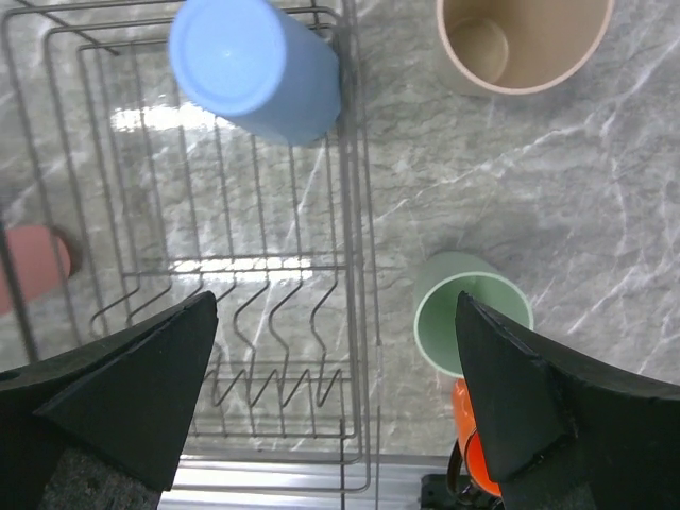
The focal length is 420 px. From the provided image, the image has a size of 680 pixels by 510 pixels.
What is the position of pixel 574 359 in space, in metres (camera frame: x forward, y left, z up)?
(0.088, -0.048, -0.023)

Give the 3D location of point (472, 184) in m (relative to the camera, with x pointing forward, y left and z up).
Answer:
(0.358, -0.107, 0.059)

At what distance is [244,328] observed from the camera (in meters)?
0.409

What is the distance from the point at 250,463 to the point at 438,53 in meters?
0.430

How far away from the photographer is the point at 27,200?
0.392 meters

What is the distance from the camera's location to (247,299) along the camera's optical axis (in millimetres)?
400

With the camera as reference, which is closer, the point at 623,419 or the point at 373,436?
the point at 623,419

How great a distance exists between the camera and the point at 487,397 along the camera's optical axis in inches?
4.53

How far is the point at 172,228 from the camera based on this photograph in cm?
38.9

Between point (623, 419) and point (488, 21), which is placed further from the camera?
point (488, 21)

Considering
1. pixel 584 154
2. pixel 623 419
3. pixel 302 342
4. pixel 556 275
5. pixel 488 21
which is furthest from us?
pixel 302 342

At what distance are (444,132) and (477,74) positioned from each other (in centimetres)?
5.1

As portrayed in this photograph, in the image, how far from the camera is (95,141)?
0.373 meters

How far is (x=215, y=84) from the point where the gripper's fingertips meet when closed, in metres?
0.130

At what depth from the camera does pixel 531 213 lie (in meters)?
0.361

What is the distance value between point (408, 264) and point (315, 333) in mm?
112

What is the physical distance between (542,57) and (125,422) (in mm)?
286

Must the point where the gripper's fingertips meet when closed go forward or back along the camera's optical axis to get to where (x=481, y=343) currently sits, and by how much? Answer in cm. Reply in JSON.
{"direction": "back", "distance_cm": 3.0}

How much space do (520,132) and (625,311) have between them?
19.2 centimetres

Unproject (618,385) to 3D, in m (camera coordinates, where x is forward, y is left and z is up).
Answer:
(0.071, -0.047, -0.023)

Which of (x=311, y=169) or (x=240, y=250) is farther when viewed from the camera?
(x=240, y=250)

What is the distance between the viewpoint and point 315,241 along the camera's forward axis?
0.381 meters

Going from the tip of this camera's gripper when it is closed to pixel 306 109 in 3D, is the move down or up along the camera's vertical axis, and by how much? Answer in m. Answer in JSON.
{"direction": "up", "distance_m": 0.106}

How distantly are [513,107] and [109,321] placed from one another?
0.428 metres

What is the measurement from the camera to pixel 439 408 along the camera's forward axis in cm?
41.5

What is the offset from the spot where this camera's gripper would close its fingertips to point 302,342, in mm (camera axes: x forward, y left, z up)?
(258, 40, -69)

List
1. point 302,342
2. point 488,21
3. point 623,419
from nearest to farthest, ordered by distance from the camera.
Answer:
1. point 623,419
2. point 488,21
3. point 302,342
